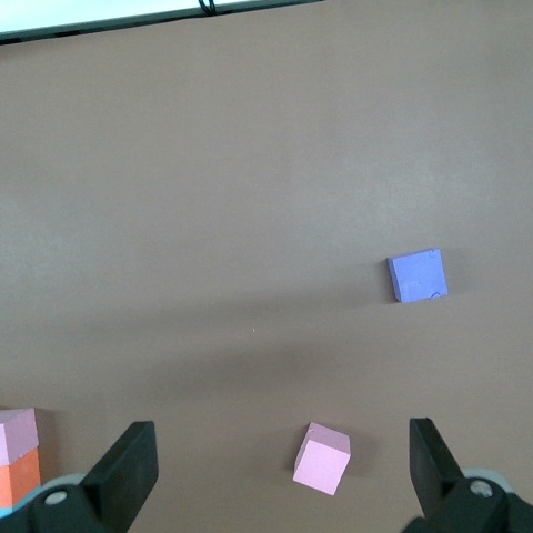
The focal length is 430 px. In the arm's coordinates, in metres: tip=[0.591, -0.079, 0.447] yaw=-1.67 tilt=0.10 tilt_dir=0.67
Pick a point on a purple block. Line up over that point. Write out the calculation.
Purple block: pixel (416, 272)
Going straight down, the gripper lands at: (323, 295)
Gap right in the image ~ 0.121 m
Gap up in the image ~ 0.034 m
Image right, in the arm's axes = (cos(yaw), sin(yaw)) = (cos(-1.67), sin(-1.67)) = (-0.099, -0.995)
Image up, in the arm's axes = (-sin(yaw), cos(yaw)) = (0.995, -0.099)
Move = gap right * image right + gap up * image up = 0.121 * (-0.099, -0.995) + 0.034 * (0.995, -0.099) = (0.022, -0.124) m
Goal = tip + move = (0.591, -0.079) + (0.022, -0.124) = (0.613, -0.203) m
Distance to move = sqrt(0.022**2 + (-0.124)**2) = 0.126 m
Lined up to begin with (within 0.02 m)? 0.126 >= 0.02, so no
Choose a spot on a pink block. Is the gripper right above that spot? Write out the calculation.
Pink block: pixel (323, 458)
Going straight down, the gripper lands at: (323, 295)
Gap right in the image ~ -0.001 m
Gap up in the image ~ -0.209 m
Image right, in the arm's axes = (cos(yaw), sin(yaw)) = (cos(-1.67), sin(-1.67)) = (-0.099, -0.995)
Image up, in the arm's axes = (-sin(yaw), cos(yaw)) = (0.995, -0.099)
Move = gap right * image right + gap up * image up = -0.001 * (-0.099, -0.995) + (-0.209) * (0.995, -0.099) = (-0.208, 0.022) m
Goal = tip + move = (0.591, -0.079) + (-0.208, 0.022) = (0.383, -0.057) m
Distance to move = sqrt((-0.208)**2 + 0.022**2) = 0.209 m
Lined up (within 0.02 m)? 0.209 >= 0.02, so no
